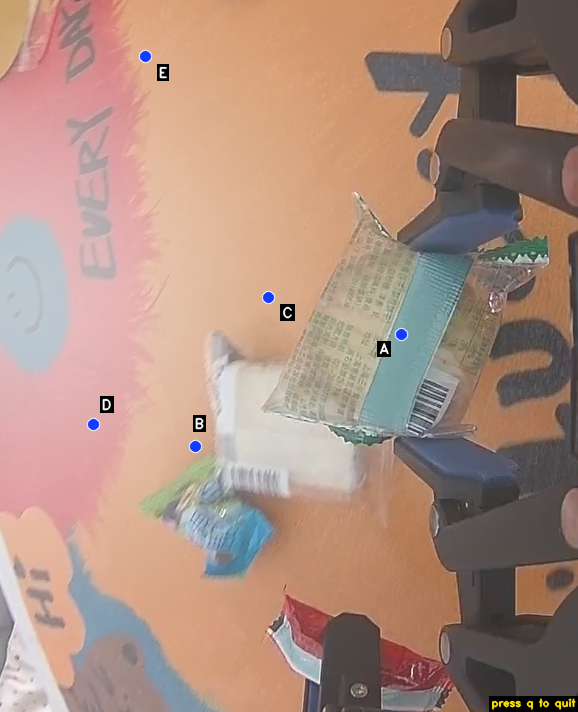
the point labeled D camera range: 31.1 cm
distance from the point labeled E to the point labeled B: 19.7 cm
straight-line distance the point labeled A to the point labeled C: 11.8 cm
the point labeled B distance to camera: 27.5 cm
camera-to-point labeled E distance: 25.8 cm
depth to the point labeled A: 13.2 cm
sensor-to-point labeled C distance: 24.3 cm
